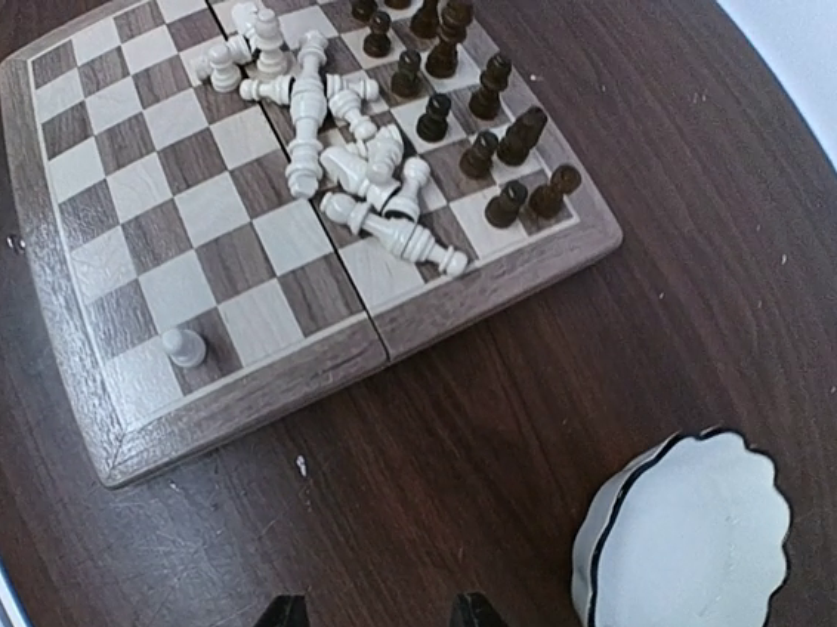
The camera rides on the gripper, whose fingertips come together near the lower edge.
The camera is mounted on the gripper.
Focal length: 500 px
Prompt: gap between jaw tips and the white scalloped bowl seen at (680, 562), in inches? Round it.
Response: 9

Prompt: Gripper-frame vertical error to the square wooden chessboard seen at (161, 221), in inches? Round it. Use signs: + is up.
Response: +2

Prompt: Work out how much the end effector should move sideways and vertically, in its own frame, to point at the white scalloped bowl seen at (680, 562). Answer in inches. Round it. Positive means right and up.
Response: [+7, -4]

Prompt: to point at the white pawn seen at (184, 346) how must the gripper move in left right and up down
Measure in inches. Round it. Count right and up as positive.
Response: [-3, +0]

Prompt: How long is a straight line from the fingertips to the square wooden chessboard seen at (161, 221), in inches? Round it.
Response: 8

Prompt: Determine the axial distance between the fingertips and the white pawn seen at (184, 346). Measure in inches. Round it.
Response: 5

